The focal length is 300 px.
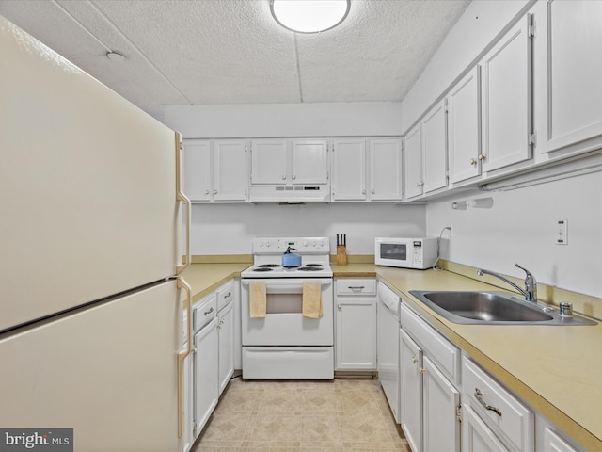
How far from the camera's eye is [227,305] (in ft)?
7.69

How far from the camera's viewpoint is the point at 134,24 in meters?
1.80

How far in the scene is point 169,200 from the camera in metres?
1.02

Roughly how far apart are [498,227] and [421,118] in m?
1.04

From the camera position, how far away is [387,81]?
2527 mm

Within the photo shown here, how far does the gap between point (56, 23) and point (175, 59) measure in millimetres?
673

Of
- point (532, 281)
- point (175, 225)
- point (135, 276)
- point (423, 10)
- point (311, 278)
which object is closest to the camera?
point (135, 276)

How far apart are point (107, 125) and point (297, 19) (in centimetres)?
137

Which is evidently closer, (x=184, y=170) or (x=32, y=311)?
(x=32, y=311)

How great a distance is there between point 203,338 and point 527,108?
1.98 meters

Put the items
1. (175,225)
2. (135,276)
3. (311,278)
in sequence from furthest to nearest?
(311,278), (175,225), (135,276)

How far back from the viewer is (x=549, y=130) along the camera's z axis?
1.08 m

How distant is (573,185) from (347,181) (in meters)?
1.80

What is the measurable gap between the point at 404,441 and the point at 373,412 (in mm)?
298

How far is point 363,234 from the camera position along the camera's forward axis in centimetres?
316

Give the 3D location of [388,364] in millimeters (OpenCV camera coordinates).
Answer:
(613, 978, 2109)

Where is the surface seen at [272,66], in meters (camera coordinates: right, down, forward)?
(-0.22, -1.22, 2.29)

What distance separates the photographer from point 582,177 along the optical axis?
4.10 ft

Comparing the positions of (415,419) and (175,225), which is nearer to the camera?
(175,225)

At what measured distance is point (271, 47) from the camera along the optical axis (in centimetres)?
204

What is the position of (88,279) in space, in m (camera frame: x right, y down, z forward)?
(-0.46, 0.12, 0.65)

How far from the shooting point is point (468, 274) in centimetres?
217

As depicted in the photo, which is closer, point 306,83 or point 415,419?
point 415,419
